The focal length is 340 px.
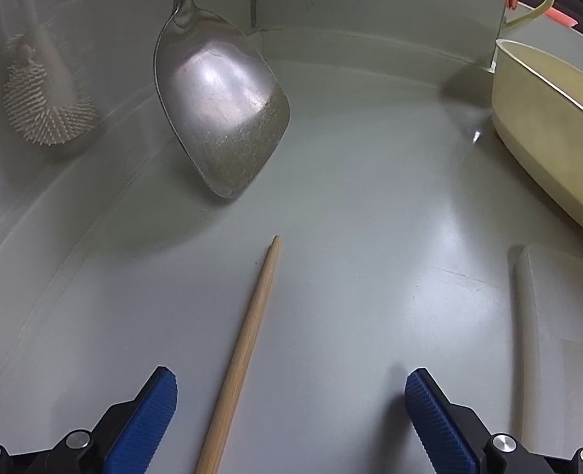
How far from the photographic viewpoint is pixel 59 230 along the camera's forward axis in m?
0.140

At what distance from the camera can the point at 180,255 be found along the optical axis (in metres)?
0.160

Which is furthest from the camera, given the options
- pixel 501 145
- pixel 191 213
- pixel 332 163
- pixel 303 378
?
pixel 501 145

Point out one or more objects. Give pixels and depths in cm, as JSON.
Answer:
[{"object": "grey table", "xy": [373, 257], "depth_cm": 15.5}, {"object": "metal spatula", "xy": [218, 104], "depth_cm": 14.2}]

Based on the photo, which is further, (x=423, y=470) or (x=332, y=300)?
(x=332, y=300)

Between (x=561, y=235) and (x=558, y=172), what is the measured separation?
0.050 metres

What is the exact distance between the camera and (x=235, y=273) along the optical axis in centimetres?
15.1

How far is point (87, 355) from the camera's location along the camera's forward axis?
12.1 cm

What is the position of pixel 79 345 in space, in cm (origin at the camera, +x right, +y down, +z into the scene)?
(-9.6, 4.6, 12.4)

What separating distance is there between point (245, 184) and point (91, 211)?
86mm

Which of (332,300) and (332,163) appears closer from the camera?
(332,300)

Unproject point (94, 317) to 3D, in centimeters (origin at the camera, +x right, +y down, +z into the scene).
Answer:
(-9.2, 3.5, 13.5)

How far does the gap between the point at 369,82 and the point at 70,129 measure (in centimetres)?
28.7

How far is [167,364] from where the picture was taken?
0.393 feet

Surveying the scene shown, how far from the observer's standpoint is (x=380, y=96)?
292 millimetres

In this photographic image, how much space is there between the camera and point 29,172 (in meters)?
0.121

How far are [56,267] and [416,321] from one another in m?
0.171

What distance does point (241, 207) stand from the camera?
182mm
